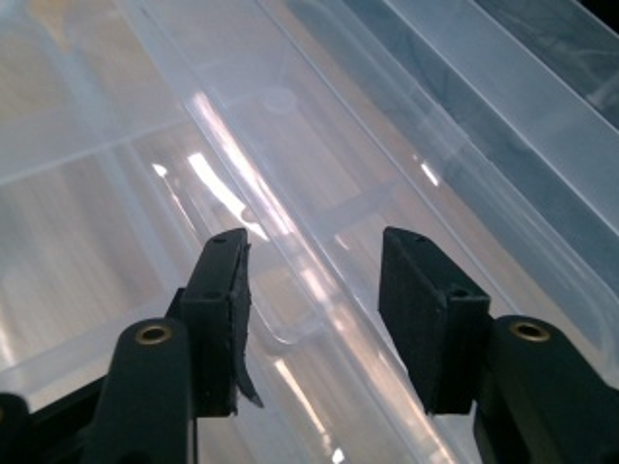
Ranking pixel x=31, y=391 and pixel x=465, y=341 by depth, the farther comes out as pixel x=31, y=391.
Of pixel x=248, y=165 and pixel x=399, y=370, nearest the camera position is pixel x=399, y=370.
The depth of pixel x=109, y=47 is 342 millimeters.
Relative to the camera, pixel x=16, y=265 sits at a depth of 246 millimeters.
